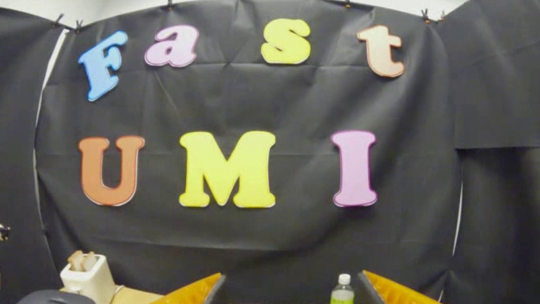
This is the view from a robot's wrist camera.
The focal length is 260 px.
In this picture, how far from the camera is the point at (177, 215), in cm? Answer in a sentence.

The point at (177, 215) is at a depth of 88.7 centimetres.

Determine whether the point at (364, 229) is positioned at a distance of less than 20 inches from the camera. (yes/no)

no

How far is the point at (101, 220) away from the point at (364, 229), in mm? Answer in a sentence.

Taking depth into account, the point at (101, 220) and the point at (364, 229) are 1047 millimetres apart.

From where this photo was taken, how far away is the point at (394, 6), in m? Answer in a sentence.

The distance from the camera to the point at (394, 6) is 1.090 metres.

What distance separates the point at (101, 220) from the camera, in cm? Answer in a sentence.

The estimated depth of the point at (101, 220) from the camera is 82.3 centimetres.

